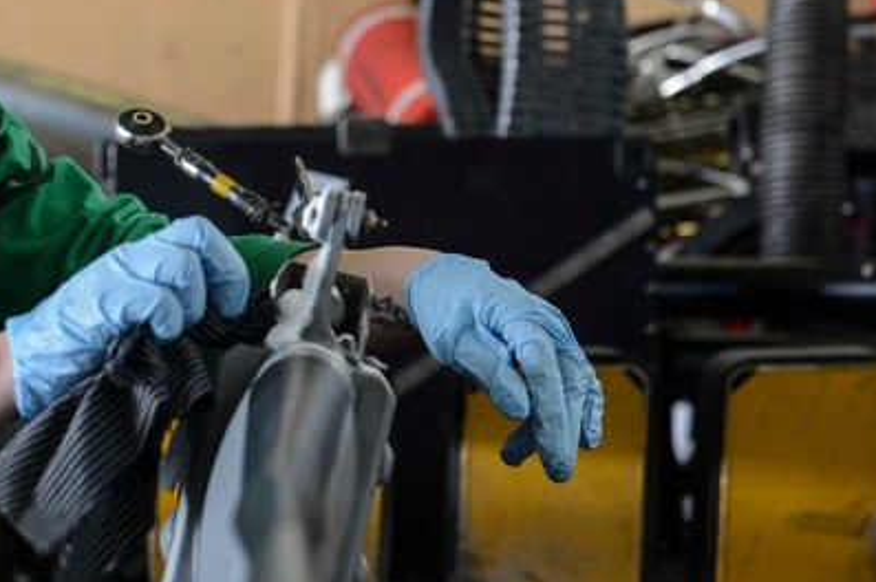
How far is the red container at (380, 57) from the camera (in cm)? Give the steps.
Opposite edges: (392, 3), (392, 125)
Real span ~ 29.2 cm
Span in the image = 125 - 3 = 122 px
Focal length ~ 2090 px
Distance = focal length * real span / span in the image = 2090 * 29.2 / 122 = 500.2 cm
